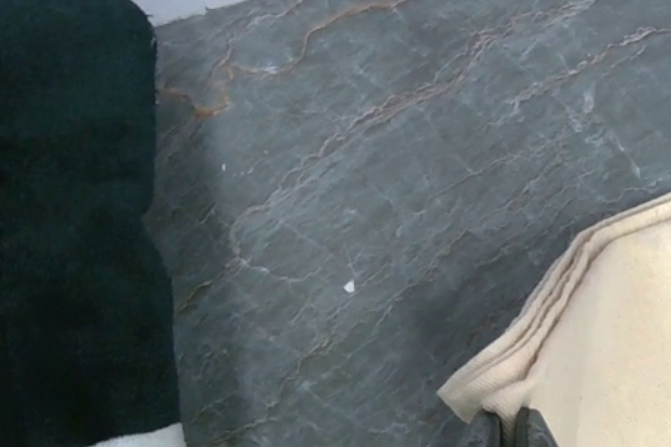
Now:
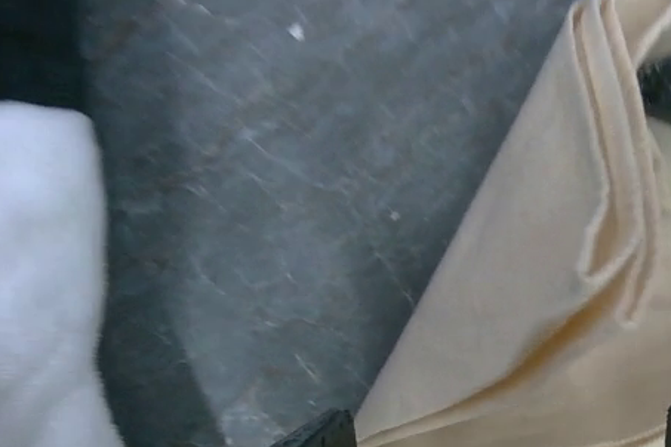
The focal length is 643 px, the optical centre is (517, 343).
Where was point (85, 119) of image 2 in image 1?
[179, 428]
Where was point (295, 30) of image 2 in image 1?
[349, 286]
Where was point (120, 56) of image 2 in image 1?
[189, 318]
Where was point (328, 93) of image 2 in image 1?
[378, 343]
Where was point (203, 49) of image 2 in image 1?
[265, 307]
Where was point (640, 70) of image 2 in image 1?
moved
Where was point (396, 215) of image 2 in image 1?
out of view
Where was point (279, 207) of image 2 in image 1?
out of view
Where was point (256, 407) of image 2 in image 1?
out of view
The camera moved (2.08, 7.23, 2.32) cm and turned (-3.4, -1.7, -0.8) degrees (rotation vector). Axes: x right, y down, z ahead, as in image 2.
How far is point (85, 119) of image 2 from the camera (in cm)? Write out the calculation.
In image 1: (179, 428)
Lens distortion: small
Without the rotation = (179, 428) rotated by (3.4, 1.7, 0.8) degrees = (204, 384)
Disparity in y = 384 - 119 = 265 px
Pixels from centre = 384 - 343 = 41 px
Depth = (focal length * move down - pixels from centre * move ahead) / disparity = (643 * 7.23 - 41 * 2.32) / 265 = (4648.89 - 95.12) / 265 = 4553.77 / 265 = 17.2 cm
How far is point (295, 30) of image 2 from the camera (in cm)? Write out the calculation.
In image 1: (349, 286)
Lens distortion: small
Without the rotation = (349, 286) rotated by (3.4, 1.7, 0.8) degrees = (369, 246)
Disparity in y = 246 - 30 = 216 px
Pixels from centre = 246 - 343 = -97 px
Depth = (focal length * move down - pixels from centre * move ahead) / disparity = (643 * 7.23 - (-97) * 2.32) / 216 = (4648.89 - (-225.04)) / 216 = 4873.93 / 216 = 22.6 cm
